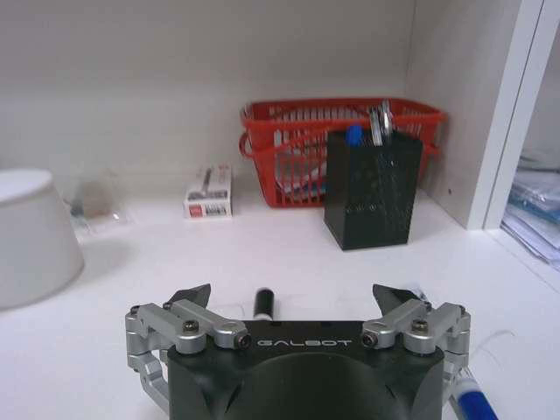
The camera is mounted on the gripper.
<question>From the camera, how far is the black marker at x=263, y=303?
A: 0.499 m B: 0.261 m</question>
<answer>B: 0.261 m</answer>
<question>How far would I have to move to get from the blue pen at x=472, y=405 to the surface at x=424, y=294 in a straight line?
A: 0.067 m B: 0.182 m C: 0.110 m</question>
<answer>C: 0.110 m</answer>
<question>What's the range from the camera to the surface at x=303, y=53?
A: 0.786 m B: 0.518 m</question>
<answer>B: 0.518 m</answer>
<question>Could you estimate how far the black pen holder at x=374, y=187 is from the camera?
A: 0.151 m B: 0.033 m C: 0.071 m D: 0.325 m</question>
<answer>D: 0.325 m</answer>
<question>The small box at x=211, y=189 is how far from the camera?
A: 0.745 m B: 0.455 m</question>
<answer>B: 0.455 m</answer>
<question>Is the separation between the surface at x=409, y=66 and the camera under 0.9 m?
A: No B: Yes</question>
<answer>B: Yes</answer>
